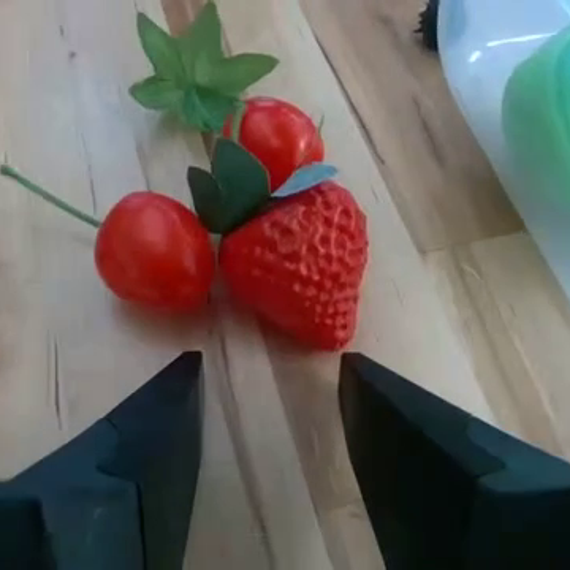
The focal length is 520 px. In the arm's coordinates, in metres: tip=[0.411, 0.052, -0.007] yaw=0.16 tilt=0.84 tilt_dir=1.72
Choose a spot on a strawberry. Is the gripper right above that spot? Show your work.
Strawberry: at (303, 263)
Where the gripper would land: (273, 382)
Offset right in the image ≈ 0.004 m
Offset up in the image ≈ 0.018 m
Image right, in the arm's axes = (cos(yaw), sin(yaw)) = (cos(0.16), sin(0.16)) = (0.987, 0.159)
Image up, in the arm's axes = (-sin(yaw), cos(yaw)) = (-0.159, 0.987)
Move = offset right * image right + offset up * image up = 0.004 * (0.987, 0.159) + 0.018 * (-0.159, 0.987) = (0.001, 0.018) m
Target = tip + move = (0.411, 0.052) + (0.001, 0.018) = (0.412, 0.070) m
Length of the move = sqrt(0.001^2 + 0.018^2) = 0.018 m
Lined up (within 0.02 m)? 0.018 < 0.02, so yes
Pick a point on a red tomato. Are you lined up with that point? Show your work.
Red tomato: at (154, 250)
Where the gripper would land: (273, 382)
Offset right in the image ≈ -0.025 m
Offset up in the image ≈ 0.019 m
Image right, in the arm's axes = (cos(yaw), sin(yaw)) = (cos(0.16), sin(0.16)) = (0.987, 0.159)
Image up, in the arm's axes = (-sin(yaw), cos(yaw)) = (-0.159, 0.987)
Move = offset right * image right + offset up * image up = -0.025 * (0.987, 0.159) + 0.019 * (-0.159, 0.987) = (-0.028, 0.015) m
Target = tip + move = (0.411, 0.052) + (-0.028, 0.015) = (0.383, 0.067) m
Length of the move = sqrt((-0.028)^2 + 0.015^2) = 0.032 m
Lined up (within 0.02 m)? 0.032 >= 0.02, so no
